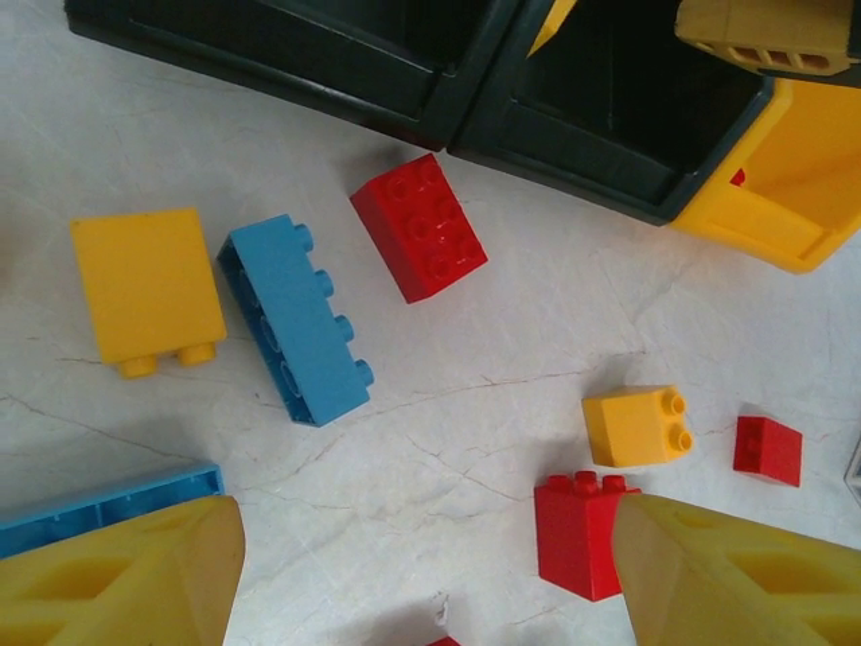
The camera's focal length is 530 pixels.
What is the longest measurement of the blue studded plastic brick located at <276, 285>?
6.3 cm

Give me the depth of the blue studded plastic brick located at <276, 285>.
15.7 cm

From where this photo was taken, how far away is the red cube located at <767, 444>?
28.7 cm

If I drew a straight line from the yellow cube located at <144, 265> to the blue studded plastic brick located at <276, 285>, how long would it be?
3.5 cm

